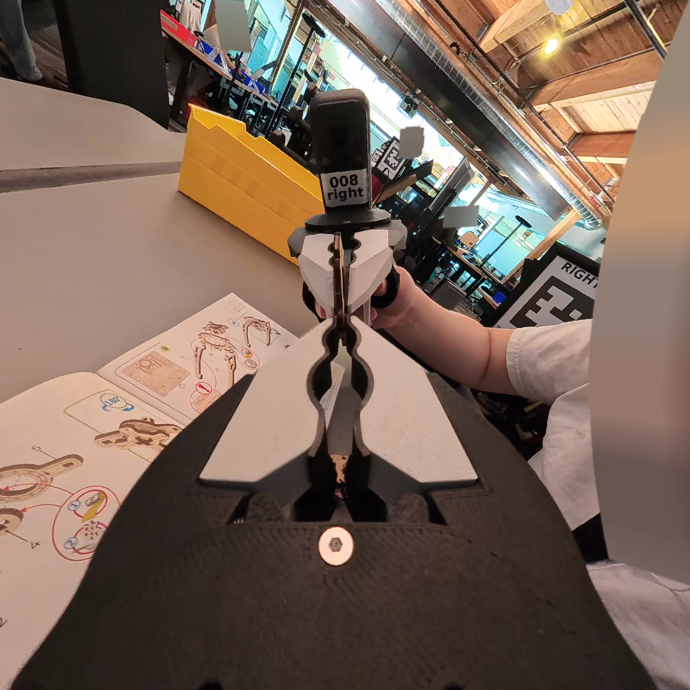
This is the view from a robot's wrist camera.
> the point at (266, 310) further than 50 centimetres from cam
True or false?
false
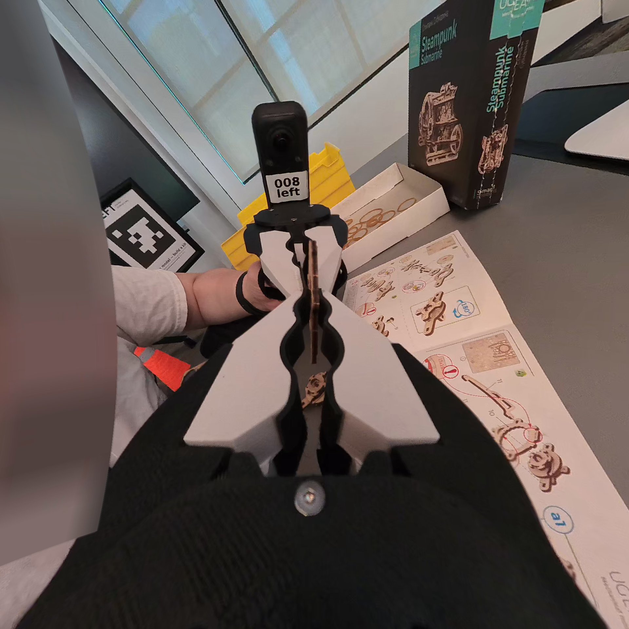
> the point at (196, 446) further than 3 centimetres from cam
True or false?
true
